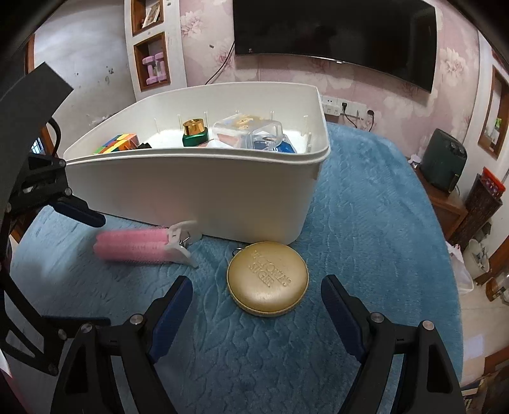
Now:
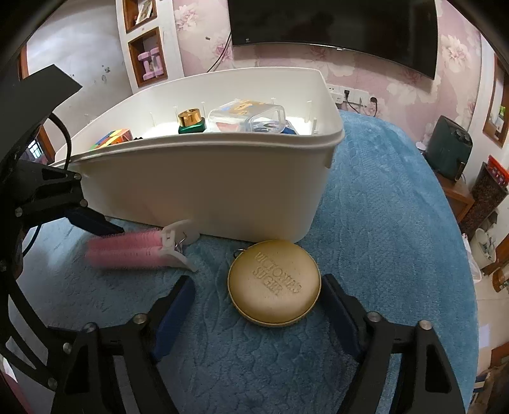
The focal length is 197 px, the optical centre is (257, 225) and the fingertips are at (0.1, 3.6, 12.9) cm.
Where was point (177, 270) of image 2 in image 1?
[179, 266]
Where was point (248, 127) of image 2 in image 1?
[248, 140]
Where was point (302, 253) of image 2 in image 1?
[292, 253]
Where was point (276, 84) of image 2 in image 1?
[275, 99]
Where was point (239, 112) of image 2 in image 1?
[240, 126]
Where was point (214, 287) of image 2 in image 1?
[214, 281]
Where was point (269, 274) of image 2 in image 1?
[263, 269]
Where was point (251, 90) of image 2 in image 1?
[251, 103]
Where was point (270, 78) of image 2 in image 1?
[270, 93]
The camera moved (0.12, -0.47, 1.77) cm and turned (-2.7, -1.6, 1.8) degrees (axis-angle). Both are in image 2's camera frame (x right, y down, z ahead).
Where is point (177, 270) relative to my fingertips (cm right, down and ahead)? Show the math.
Match in image 1: (179, 266)
Lens distortion: small
With the camera's turn undone = (179, 266) rotated by (2.7, 1.6, -1.8) degrees = (187, 258)
Parallax in y = 258 - 270 = -12 px
Pixels from centre = 258 - 225 = 33 px
Depth = (focal length * move down - pixels from centre * move ahead) / parallax = (197 * (-0.47) - 33 * 1.77) / (-12) = (-92.59 - 58.41) / (-12) = -151 / (-12) = 12.6 cm
Right of the camera ≈ -5.6 cm
Down from the camera ≈ 3.2 cm
From the fingertips = (right, down, depth) - fingertips = (-5.6, 3.2, 12.6) - (0.1, 3.6, 12.9) = (-5.7, -0.4, -0.3) cm
Between the fingers? no
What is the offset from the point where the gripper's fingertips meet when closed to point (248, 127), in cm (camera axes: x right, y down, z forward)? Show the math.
Match in image 1: (248, 140)
Lens distortion: small
With the camera's turn undone = (248, 140) rotated by (2.7, 1.6, -1.8) degrees = (251, 129)
Parallax in x = 251 - 248 = 3 px, too small to triangulate
Depth by eye ≈ 15.5 cm
Right of the camera ≈ -0.8 cm
Down from the camera ≈ -8.4 cm
From the fingertips = (right, down, depth) - fingertips = (-0.8, -8.4, 15.5) - (0.1, 3.6, 12.9) = (-0.9, -12.0, 2.6) cm
Between the fingers? no
